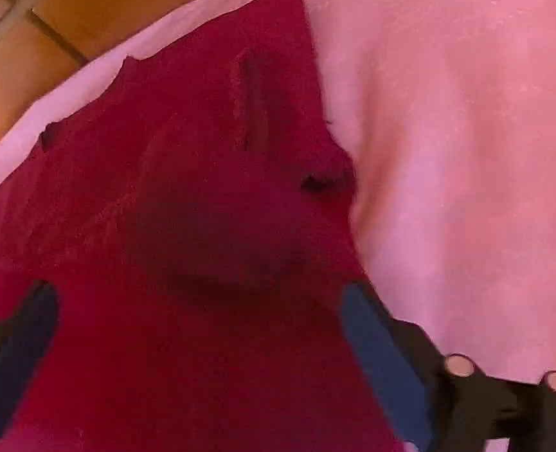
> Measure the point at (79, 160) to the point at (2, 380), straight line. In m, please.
0.232m
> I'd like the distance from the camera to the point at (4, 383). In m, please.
0.071m
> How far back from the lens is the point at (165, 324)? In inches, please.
7.5in
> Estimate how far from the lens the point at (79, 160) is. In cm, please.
26.8cm
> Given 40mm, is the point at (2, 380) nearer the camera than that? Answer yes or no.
no
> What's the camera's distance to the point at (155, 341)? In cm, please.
18.8cm
